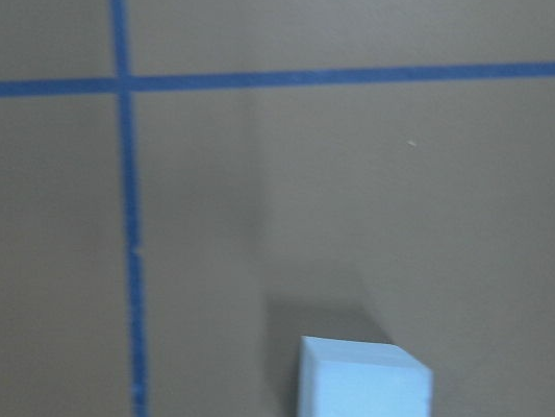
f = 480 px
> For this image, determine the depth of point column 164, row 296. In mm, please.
278
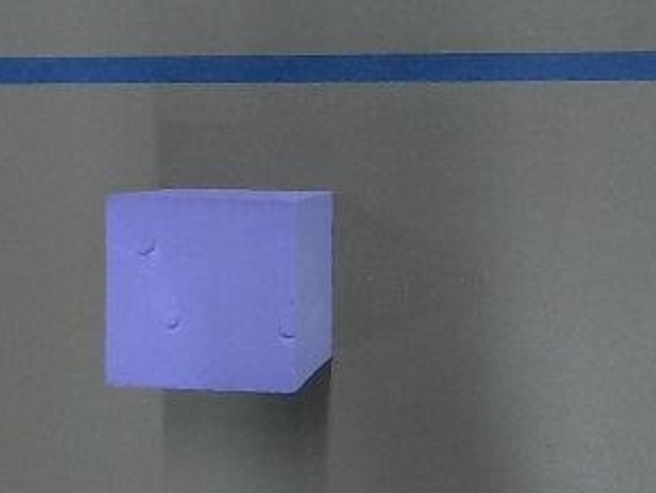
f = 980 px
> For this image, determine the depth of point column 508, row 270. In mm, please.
347
